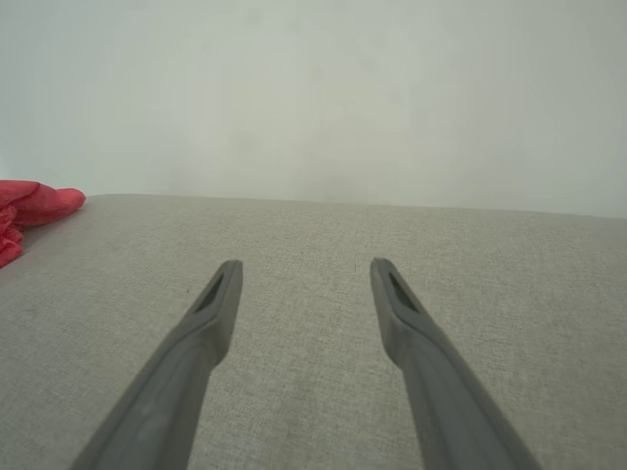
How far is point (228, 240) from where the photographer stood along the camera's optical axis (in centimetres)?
30.5

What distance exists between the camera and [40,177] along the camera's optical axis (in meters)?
0.850

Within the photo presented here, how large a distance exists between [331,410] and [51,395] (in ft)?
0.549

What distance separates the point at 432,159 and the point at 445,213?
194 mm

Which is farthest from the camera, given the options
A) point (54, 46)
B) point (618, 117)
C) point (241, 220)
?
point (54, 46)

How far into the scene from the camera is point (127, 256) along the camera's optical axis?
300mm

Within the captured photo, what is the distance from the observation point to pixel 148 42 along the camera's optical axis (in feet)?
1.847

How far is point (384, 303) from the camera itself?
3.53 inches

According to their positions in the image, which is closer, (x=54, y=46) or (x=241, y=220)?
(x=241, y=220)

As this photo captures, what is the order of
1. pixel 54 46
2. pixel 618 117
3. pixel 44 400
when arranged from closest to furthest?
1. pixel 44 400
2. pixel 618 117
3. pixel 54 46

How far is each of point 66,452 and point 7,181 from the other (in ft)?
1.139

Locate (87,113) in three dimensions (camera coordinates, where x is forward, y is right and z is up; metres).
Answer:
(0.689, -0.484, 0.259)

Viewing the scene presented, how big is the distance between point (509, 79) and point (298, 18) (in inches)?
11.63

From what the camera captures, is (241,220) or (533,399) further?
(241,220)

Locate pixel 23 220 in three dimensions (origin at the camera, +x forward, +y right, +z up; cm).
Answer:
(38.6, -35.9, 1.9)

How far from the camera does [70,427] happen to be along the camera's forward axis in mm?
158

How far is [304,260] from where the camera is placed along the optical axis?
10.25 inches

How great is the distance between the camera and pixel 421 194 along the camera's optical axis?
51.2cm

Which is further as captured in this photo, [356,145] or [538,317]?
[356,145]

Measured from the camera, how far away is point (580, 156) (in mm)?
413

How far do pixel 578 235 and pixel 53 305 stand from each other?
0.432m

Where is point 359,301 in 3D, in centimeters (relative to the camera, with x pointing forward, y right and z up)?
(20.9, 3.1, -4.5)

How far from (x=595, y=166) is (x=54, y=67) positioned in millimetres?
974
